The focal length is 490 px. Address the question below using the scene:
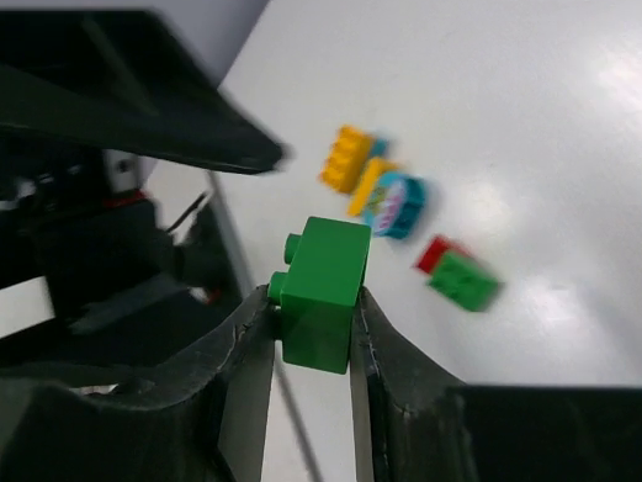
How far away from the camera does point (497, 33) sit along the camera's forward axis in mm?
400

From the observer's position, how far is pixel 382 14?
50.4 cm

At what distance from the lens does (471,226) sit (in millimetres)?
403

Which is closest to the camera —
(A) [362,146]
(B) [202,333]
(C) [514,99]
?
(B) [202,333]

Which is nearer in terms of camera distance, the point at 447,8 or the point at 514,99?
the point at 514,99

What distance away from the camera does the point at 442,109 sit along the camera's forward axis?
0.435m

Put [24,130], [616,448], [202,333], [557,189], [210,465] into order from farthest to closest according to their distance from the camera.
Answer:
[557,189] → [202,333] → [24,130] → [210,465] → [616,448]

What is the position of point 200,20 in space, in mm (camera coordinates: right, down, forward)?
(-177, -324, 706)

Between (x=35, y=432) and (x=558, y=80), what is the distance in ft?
1.324

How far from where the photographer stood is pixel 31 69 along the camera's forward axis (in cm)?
14.3

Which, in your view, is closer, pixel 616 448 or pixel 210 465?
pixel 616 448

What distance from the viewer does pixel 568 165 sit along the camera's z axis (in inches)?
13.67

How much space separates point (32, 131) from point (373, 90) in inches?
16.65

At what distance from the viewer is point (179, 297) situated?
212 millimetres

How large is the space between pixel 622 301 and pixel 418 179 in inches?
7.83

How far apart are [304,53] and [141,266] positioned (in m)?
0.461

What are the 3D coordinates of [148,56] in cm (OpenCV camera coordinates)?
(-5.7, -6.1, 15.9)

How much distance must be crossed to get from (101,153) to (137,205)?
2.5 cm

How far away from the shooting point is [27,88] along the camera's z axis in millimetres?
120

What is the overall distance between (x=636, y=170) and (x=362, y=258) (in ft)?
0.892

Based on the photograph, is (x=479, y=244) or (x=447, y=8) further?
(x=447, y=8)

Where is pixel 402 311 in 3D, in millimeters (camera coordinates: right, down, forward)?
(75, 65, 449)

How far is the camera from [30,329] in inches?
7.41
